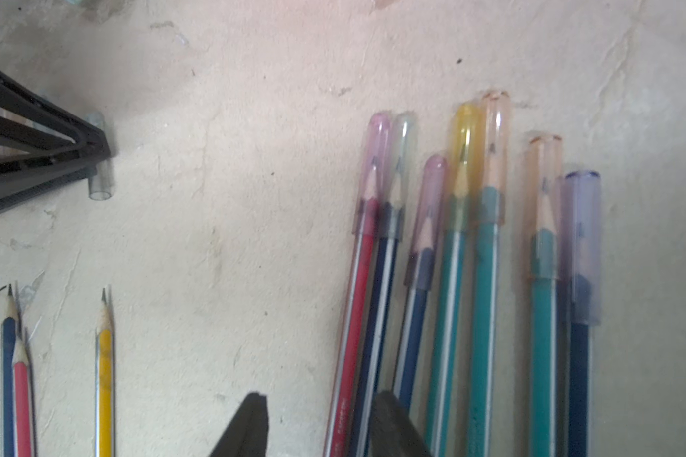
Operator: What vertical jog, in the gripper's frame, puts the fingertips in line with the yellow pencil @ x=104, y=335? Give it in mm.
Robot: 25 millimeters down.
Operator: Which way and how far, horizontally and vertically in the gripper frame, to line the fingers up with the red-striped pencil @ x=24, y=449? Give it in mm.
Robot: 141 millimeters left, 72 millimeters down.
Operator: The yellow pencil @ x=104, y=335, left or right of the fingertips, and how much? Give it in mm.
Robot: 102 millimeters left.
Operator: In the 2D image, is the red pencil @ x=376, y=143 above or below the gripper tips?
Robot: Above.
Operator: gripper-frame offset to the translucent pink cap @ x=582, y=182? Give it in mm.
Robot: 87 millimeters right, 50 millimeters up, 45 millimeters forward.
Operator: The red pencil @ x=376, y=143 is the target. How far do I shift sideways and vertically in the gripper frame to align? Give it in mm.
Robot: 22 millimeters right, 55 millimeters up.
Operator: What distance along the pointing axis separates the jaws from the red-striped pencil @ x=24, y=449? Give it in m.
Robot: 0.03 meters.
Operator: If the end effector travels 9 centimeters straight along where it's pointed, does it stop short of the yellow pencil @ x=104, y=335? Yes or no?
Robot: No.
